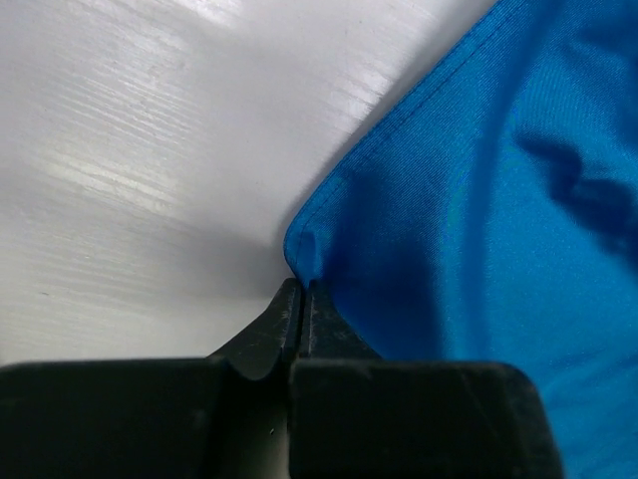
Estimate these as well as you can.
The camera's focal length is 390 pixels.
Can you tell how far the spot at pixel (x=135, y=62) is from the camera (mm)? No need to be exact. Digits only.
Answer:
114
Camera-to-spot at pixel (x=441, y=170) range (mm)? No need to be exact. Digits only.
Answer:
136
How far is the spot at pixel (x=442, y=108) from where the picture was taken (mm)? No need to be exact. Digits only.
Answer:
129
Is it the spot at pixel (x=543, y=183) or the spot at pixel (x=317, y=57) that's farther from the camera?
Answer:
spot at pixel (x=543, y=183)
How far back from the lens is the spot at pixel (x=451, y=166) (mm)? No need to be exact. Digits only.
Answer:
136
What's the depth of the spot at pixel (x=131, y=18) in this frame (mm)? No need to be exact. Digits only.
Answer:
109
